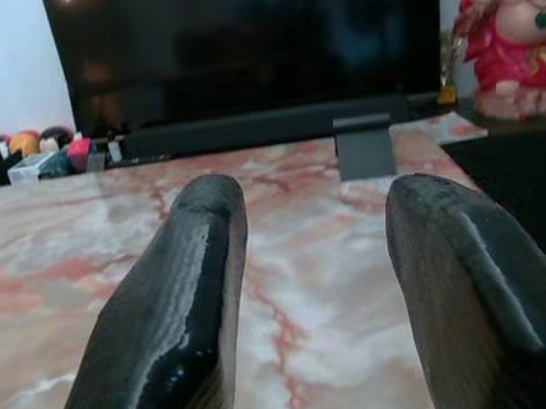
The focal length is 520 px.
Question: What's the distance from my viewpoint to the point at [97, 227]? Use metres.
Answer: ~0.596 m

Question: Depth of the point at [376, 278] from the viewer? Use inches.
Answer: ~15.4 in

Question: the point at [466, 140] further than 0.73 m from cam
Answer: Yes

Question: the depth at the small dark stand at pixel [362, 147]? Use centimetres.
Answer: ~62.6 cm

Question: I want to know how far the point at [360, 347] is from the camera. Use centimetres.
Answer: ~31.7 cm

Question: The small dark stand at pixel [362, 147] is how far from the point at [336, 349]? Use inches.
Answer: ~13.9 in

